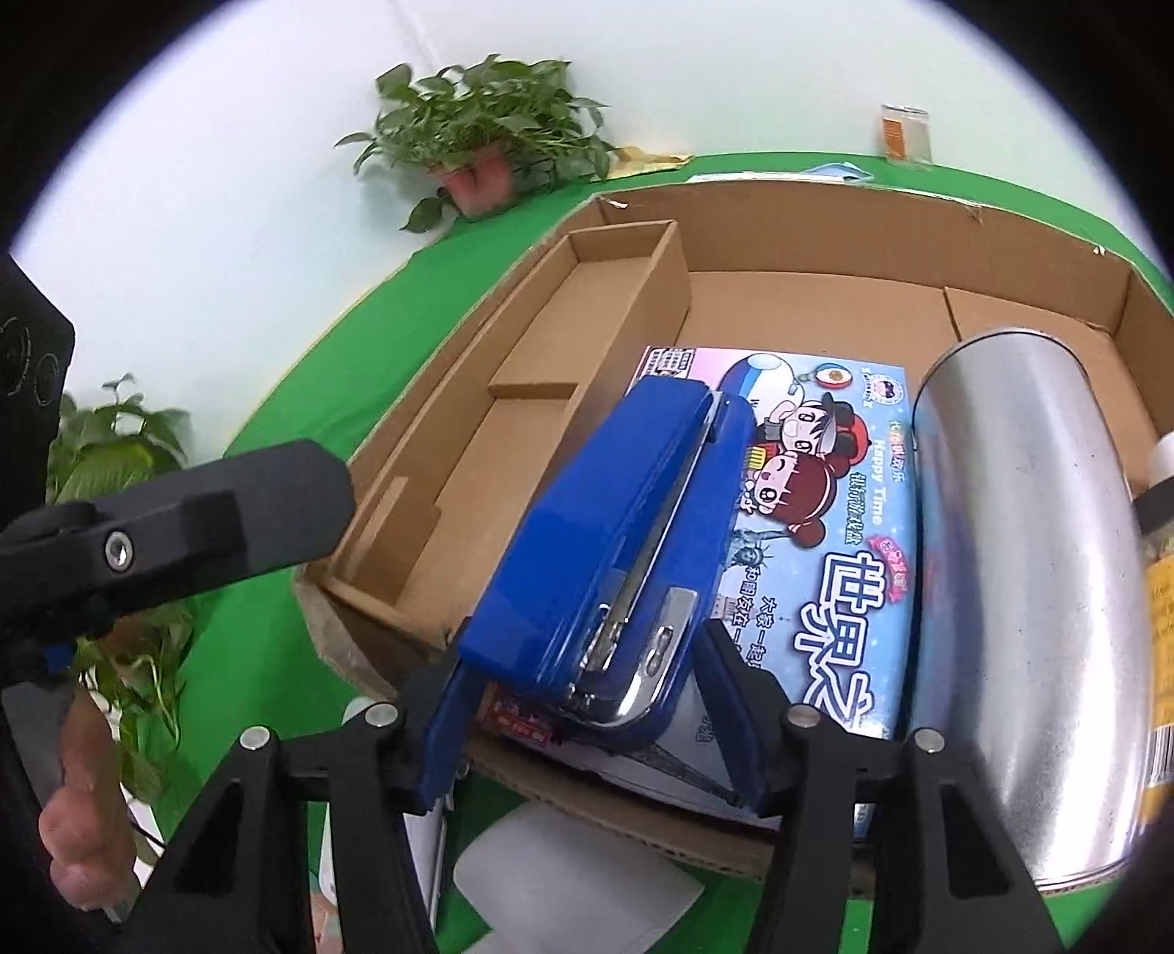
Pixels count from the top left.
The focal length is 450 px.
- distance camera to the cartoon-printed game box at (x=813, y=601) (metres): 0.116
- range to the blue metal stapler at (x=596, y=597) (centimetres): 10.8
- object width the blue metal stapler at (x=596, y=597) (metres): 0.057
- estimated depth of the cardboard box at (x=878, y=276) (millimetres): 238
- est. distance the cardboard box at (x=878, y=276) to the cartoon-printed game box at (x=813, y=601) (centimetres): 26.4
